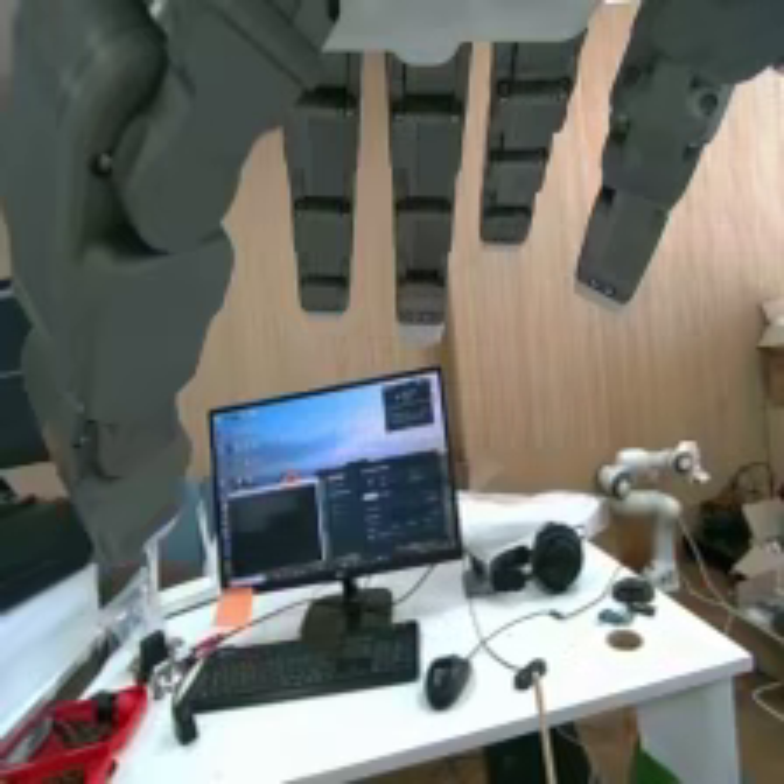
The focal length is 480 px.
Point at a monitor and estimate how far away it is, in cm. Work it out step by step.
Position in the image: (337, 484)
Opposite edges: (213, 503), (450, 476)
Size in the image = √((450 − 213)² + (503 − 476)²) = 239 px
Physical size ≈ 52.7 cm
Depth = focal length × physical size / size in the image = 480 × 52.7 / 239 = 105.8 cm
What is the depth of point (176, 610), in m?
1.262
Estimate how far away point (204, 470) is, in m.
2.656
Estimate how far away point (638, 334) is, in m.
2.817
